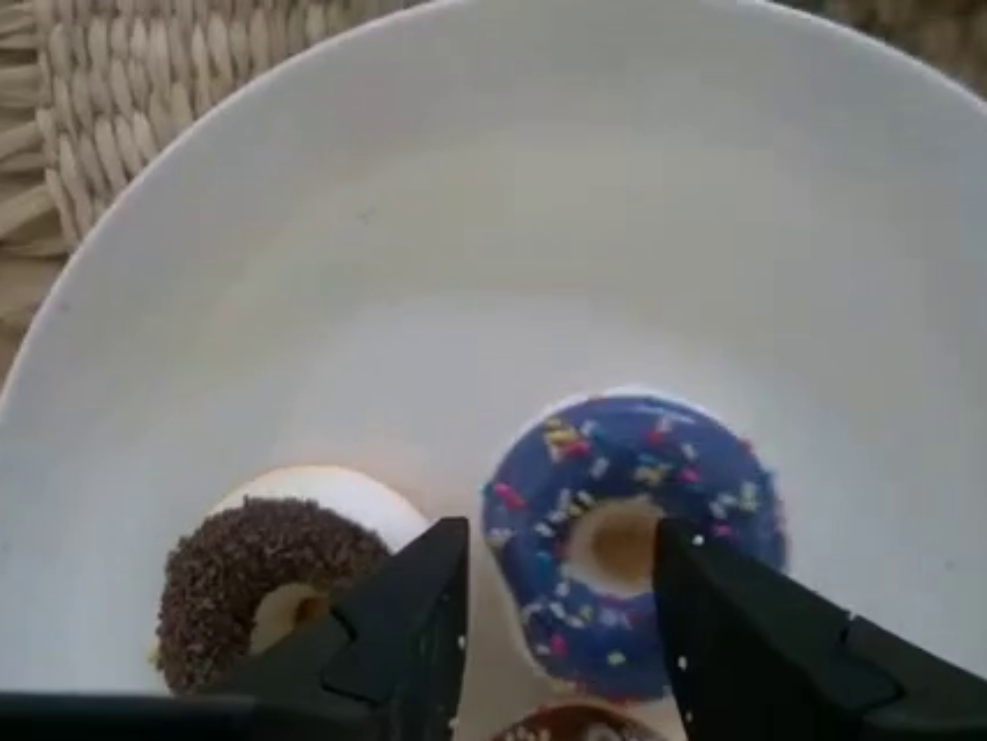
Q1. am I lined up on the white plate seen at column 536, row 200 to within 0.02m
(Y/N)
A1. N

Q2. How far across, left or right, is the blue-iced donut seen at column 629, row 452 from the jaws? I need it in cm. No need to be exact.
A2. right by 1

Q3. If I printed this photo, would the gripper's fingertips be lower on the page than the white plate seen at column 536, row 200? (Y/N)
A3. Y

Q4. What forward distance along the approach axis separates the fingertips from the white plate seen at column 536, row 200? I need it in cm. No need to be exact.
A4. 5

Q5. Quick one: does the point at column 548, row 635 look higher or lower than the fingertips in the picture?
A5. lower

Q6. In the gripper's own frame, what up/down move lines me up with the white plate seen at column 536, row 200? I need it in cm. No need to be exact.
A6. up by 5

